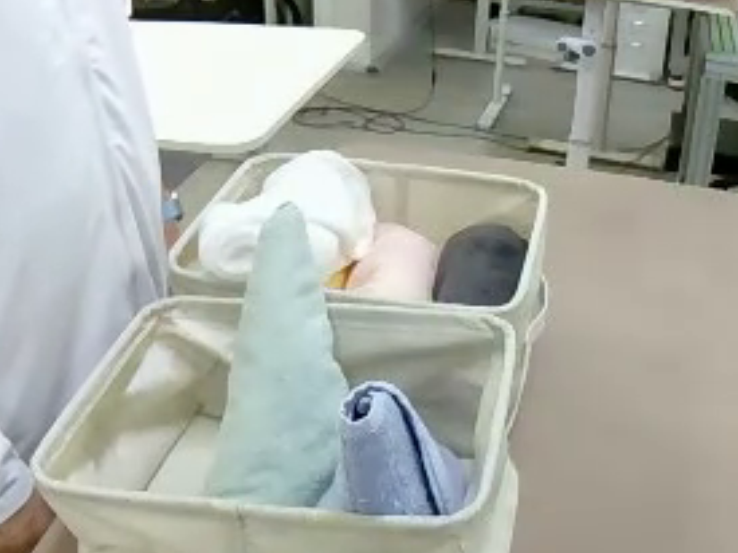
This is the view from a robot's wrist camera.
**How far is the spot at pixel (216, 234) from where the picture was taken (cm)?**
Around 73.2 cm.

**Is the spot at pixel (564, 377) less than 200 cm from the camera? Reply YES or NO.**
YES.

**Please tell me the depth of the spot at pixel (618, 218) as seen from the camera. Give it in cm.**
Around 110.3 cm.

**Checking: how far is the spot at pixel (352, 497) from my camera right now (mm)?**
Around 517 mm.

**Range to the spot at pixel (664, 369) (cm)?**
Around 84.9 cm.

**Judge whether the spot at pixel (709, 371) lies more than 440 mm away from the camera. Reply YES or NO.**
YES.

